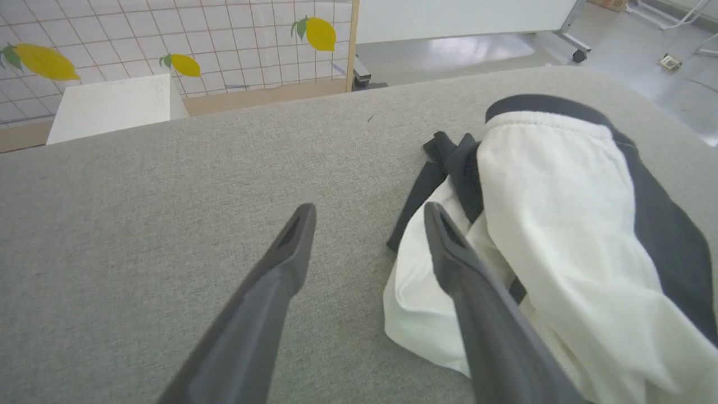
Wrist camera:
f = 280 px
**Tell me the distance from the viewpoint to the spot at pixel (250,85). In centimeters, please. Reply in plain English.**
In this image, the depth of the spot at pixel (250,85) is roughly 71.3 centimeters.

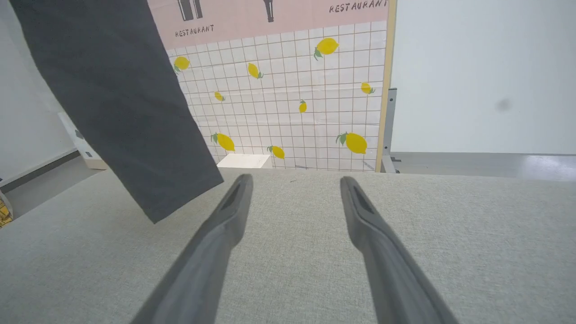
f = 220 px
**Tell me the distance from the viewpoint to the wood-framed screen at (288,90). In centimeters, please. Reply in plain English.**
In this image, the depth of the wood-framed screen at (288,90) is roughly 80.5 centimeters.

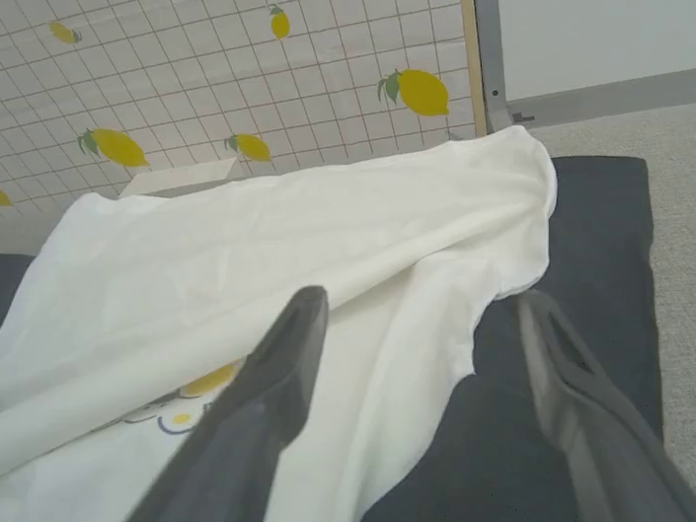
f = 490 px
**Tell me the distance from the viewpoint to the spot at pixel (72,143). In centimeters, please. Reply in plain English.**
In this image, the depth of the spot at pixel (72,143) is roughly 94.3 centimeters.

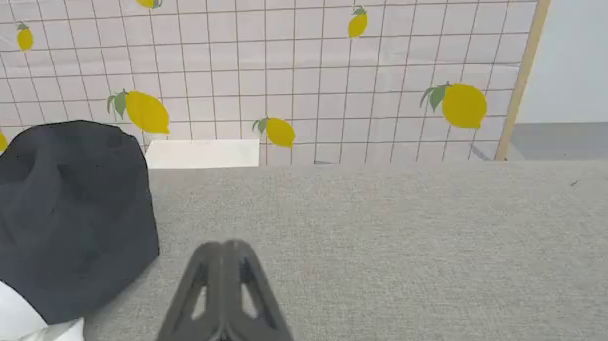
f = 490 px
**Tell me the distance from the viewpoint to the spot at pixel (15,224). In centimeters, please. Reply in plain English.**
In this image, the depth of the spot at pixel (15,224) is roughly 24.0 centimeters.

